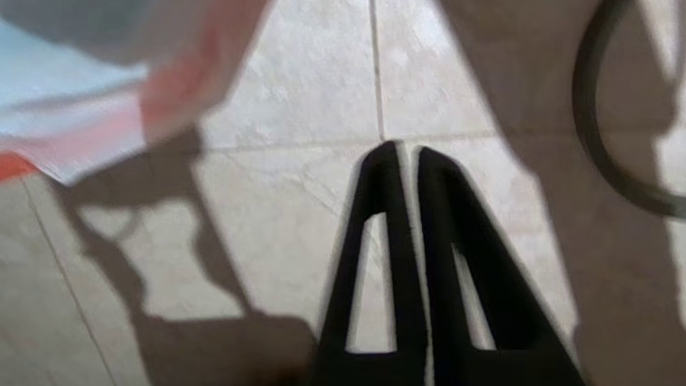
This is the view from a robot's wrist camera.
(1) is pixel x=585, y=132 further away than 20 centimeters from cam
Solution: Yes.
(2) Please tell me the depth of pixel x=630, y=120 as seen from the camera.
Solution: Approximately 44.8 centimeters.
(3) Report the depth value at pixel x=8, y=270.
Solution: Approximately 56.7 centimeters.
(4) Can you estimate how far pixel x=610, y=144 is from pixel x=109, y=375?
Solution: Approximately 53.5 centimeters.
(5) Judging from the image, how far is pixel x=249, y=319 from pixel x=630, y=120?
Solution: Approximately 37.6 centimeters.
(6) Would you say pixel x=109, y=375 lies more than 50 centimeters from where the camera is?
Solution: Yes.
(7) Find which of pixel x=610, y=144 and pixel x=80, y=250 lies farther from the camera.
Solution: Pixel x=80, y=250.
